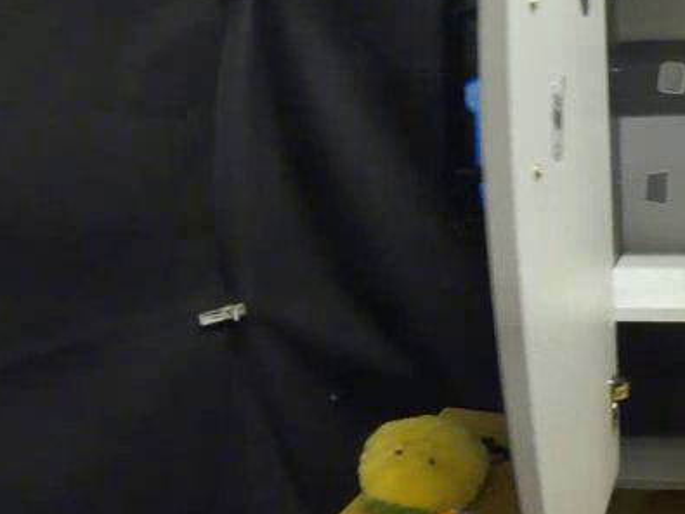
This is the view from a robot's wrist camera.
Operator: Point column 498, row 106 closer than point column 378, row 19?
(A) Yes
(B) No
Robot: (A)
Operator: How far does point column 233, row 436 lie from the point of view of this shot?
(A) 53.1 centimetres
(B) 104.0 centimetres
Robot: (B)
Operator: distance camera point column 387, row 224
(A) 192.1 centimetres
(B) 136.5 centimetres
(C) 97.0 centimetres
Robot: (C)
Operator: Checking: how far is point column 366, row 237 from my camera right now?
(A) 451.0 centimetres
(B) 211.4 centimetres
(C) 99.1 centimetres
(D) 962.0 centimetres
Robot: (C)
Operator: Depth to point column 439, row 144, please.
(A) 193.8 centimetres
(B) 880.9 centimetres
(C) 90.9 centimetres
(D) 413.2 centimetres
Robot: (C)
